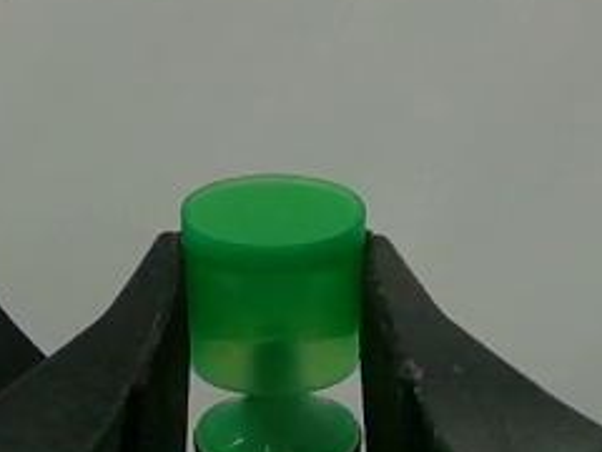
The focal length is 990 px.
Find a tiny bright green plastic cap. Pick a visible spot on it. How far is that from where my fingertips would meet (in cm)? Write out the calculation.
Where the fingertips would meet: at (276, 263), depth ≈ 14.9 cm
Tiny bright green plastic cap: at (274, 247), depth ≈ 12.8 cm
Ahead = object depth − fingertip depth = 12.8 − 14.9 = -2.1 cm
Right of the fingertips ≈ 0.0 cm
Down from the fingertips ≈ -0.5 cm
Straight-line distance = √(ahead² + right² + down²) = √((-2.1)² + 0.0² + (-0.5)²) = 2.2 cm
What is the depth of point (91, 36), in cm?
63.5
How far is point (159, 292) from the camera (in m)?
0.121
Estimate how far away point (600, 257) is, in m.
0.450
